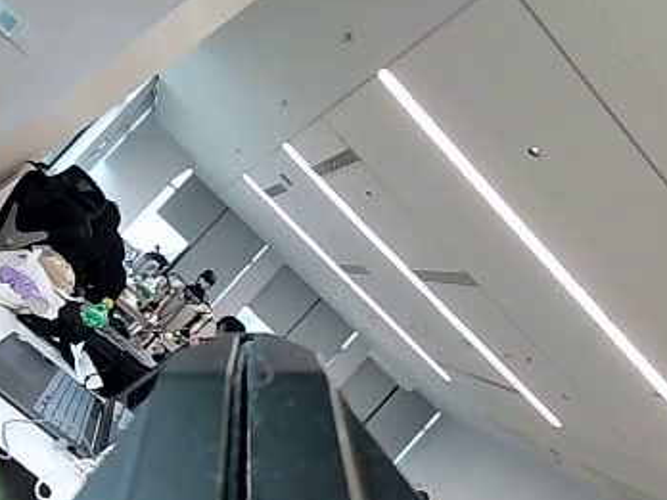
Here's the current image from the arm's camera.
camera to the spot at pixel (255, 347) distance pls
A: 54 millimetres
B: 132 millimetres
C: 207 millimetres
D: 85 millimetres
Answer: D
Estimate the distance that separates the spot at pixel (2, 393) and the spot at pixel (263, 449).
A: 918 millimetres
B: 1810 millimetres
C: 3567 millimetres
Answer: A
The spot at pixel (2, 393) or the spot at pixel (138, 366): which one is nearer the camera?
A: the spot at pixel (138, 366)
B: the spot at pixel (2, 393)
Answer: B
